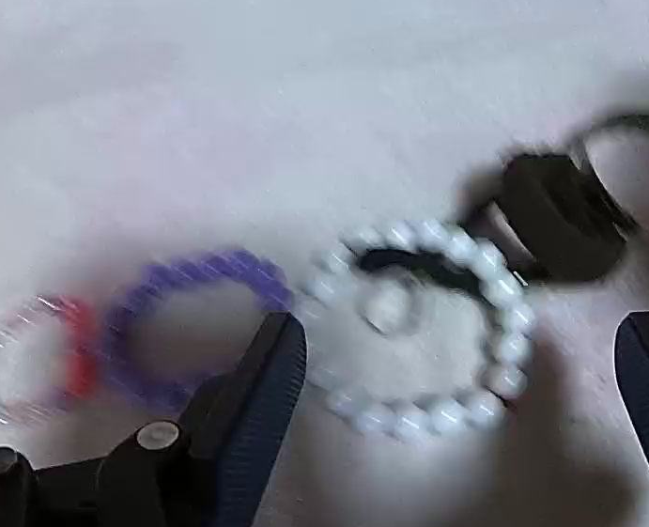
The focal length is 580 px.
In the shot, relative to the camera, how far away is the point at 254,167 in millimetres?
203

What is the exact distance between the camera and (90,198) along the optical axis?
0.685 feet

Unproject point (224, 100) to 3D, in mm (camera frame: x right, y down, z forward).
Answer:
(-43, -65, 228)

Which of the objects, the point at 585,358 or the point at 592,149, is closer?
the point at 585,358

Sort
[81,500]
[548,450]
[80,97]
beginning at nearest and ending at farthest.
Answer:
[81,500], [548,450], [80,97]

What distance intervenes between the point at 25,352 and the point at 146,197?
7.1 centimetres

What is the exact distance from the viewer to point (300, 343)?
0.395 ft

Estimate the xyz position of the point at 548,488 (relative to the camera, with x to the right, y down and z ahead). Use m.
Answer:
(0.051, 0.056, 0.125)

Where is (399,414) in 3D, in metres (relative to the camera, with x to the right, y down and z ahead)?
(0.018, 0.039, 0.143)

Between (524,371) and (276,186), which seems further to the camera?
(276,186)

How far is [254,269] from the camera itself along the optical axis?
176 mm

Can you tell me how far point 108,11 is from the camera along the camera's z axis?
1.001ft

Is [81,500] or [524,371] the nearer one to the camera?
[81,500]

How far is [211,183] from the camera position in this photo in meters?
0.202

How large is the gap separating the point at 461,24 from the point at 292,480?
0.670 ft

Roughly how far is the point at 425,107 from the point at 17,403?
0.179m

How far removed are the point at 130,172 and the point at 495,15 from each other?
0.177 m

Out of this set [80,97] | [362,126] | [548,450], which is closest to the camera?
[548,450]

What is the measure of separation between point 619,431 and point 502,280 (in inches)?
2.05

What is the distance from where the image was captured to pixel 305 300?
16.8 centimetres

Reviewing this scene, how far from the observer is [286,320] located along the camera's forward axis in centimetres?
11.8

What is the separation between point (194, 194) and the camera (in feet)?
0.658

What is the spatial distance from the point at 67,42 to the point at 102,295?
0.610 feet
